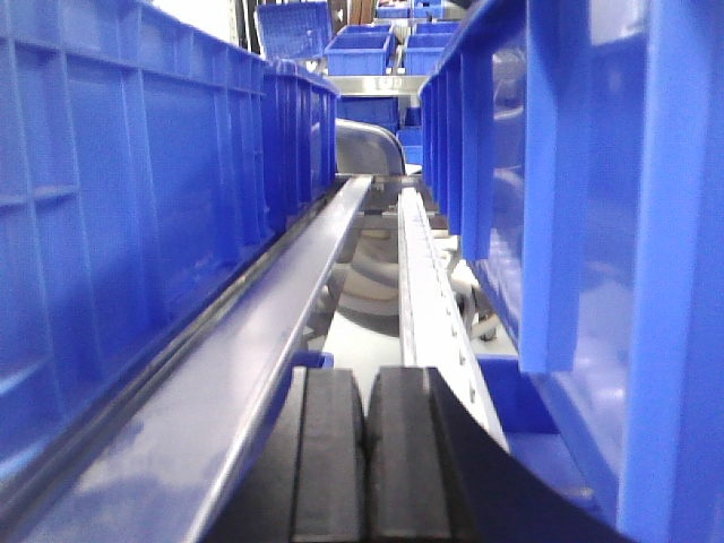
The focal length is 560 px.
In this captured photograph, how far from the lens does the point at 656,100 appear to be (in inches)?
4.88

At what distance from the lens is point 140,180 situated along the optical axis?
269mm

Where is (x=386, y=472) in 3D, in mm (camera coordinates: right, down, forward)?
(3, 30, 78)

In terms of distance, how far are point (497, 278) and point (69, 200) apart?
9.20 inches

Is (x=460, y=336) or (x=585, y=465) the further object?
(x=460, y=336)

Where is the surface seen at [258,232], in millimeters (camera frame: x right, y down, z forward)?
(-87, -17, 473)

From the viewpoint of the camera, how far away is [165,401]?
236 millimetres

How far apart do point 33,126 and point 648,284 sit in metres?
0.201

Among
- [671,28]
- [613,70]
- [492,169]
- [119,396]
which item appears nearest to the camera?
[671,28]

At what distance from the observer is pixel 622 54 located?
170 millimetres

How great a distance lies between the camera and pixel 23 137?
7.50 inches

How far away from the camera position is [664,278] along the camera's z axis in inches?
5.36

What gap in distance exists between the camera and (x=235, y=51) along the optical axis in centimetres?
39.8

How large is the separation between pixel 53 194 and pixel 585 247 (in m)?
0.196

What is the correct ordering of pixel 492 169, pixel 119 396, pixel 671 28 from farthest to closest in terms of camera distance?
pixel 492 169 → pixel 119 396 → pixel 671 28

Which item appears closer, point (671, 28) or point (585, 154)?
point (671, 28)

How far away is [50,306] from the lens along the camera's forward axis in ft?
0.689

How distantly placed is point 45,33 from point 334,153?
0.737 meters

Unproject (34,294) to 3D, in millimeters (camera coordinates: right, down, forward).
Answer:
(-117, 15, 201)

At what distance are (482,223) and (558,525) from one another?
0.326 meters

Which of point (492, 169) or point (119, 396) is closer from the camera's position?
point (119, 396)

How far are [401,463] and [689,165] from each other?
97mm

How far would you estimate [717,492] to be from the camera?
5.37 inches
